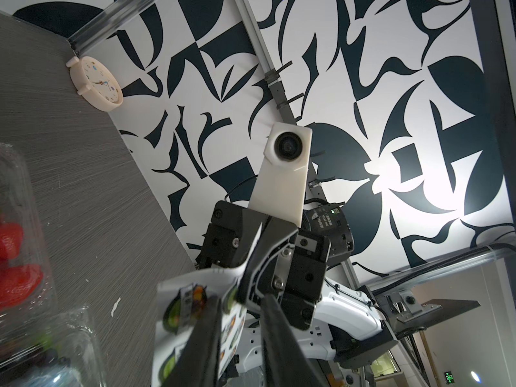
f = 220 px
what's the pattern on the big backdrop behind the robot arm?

It has dark, abstract cut-out style shapes on a white background.

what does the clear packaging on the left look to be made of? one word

Plastic

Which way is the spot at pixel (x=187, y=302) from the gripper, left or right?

left

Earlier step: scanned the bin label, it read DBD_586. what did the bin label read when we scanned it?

It read DBD_586.

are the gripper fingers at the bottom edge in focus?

No, they look dark and blurry.

